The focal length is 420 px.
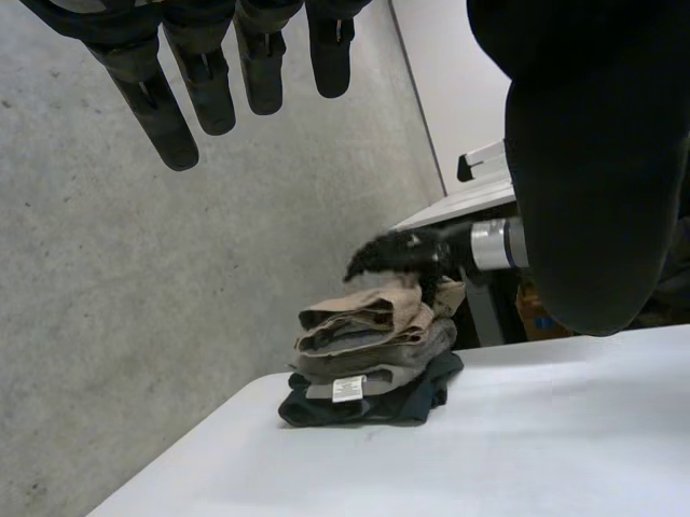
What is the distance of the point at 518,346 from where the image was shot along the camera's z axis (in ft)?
2.19

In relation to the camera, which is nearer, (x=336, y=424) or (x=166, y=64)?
(x=336, y=424)

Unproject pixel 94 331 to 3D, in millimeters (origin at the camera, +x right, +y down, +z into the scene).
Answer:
(-395, 108, 659)

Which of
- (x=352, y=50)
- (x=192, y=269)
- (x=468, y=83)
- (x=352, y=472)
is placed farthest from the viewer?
(x=468, y=83)

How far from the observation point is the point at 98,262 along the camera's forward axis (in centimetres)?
68.7

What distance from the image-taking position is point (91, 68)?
0.75 metres

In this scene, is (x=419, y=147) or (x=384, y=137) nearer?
(x=384, y=137)

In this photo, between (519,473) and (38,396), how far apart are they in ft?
2.01

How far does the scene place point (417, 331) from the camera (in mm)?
556

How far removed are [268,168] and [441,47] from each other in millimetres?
1713

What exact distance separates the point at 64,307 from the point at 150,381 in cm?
18.7

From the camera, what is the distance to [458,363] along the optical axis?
0.63m

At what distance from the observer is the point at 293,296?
3.689ft

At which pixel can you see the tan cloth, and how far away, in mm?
(366,308), 575 mm

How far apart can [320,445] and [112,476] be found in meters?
0.34

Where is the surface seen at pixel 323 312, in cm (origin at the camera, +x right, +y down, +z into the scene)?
(-3.2, 7.3, 60.6)

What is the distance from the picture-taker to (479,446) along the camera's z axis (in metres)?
0.46

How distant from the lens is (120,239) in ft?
2.39
